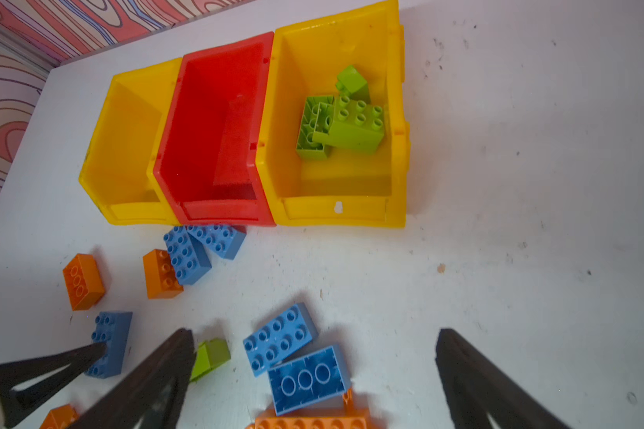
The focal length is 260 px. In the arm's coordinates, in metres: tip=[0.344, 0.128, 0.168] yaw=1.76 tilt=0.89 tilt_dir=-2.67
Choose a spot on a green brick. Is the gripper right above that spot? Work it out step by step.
Green brick: at (351, 82)
Going straight down, the gripper lands at: (371, 322)
Offset right in the picture ≈ -0.001 m
Offset up in the picture ≈ 0.213 m
Picture right, in the arm's axes = (cos(yaw), sin(yaw)) = (cos(1.76), sin(1.76)) = (-0.188, 0.982)
Picture up, in the arm's axes = (-sin(yaw), cos(yaw)) = (-0.982, -0.188)
Move = offset right · picture right + offset up · picture up = -0.001 · (-0.188, 0.982) + 0.213 · (-0.982, -0.188) = (-0.209, -0.041) m
Goal = tip + move = (0.344, 0.128) + (-0.209, -0.041) = (0.135, 0.087) m
Distance to move = √((-0.209)² + (-0.041)²) = 0.213 m
Lined up (within 0.02 m)? 0.213 ≥ 0.02, so no
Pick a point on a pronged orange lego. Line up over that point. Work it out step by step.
Pronged orange lego: at (86, 290)
Going straight down, the gripper lands at: (371, 322)
Offset right in the picture ≈ -0.351 m
Offset up in the picture ≈ 0.026 m
Picture right, in the arm's axes = (cos(yaw), sin(yaw)) = (cos(1.76), sin(1.76)) = (-0.188, 0.982)
Picture up, in the arm's axes = (-sin(yaw), cos(yaw)) = (-0.982, -0.188)
Move = offset right · picture right + offset up · picture up = -0.351 · (-0.188, 0.982) + 0.026 · (-0.982, -0.188) = (0.040, -0.350) m
Goal = tip + move = (0.344, 0.128) + (0.040, -0.350) = (0.384, -0.222) m
Distance to move = √(0.040² + (-0.350)²) = 0.352 m
Lined up before the move (within 0.02 m)? 0.352 ≥ 0.02, so no
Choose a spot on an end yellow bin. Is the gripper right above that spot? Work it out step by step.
End yellow bin: at (351, 188)
Going straight down, the gripper lands at: (371, 322)
Offset right in the picture ≈ -0.014 m
Offset up in the picture ≈ 0.121 m
Picture right, in the arm's axes = (cos(yaw), sin(yaw)) = (cos(1.76), sin(1.76)) = (-0.188, 0.982)
Picture up, in the arm's axes = (-sin(yaw), cos(yaw)) = (-0.982, -0.188)
Move = offset right · picture right + offset up · picture up = -0.014 · (-0.188, 0.982) + 0.121 · (-0.982, -0.188) = (-0.116, -0.036) m
Goal = tip + move = (0.344, 0.128) + (-0.116, -0.036) = (0.228, 0.092) m
Distance to move = √((-0.116)² + (-0.036)²) = 0.121 m
Lined up (within 0.02 m)? 0.121 ≥ 0.02, so no
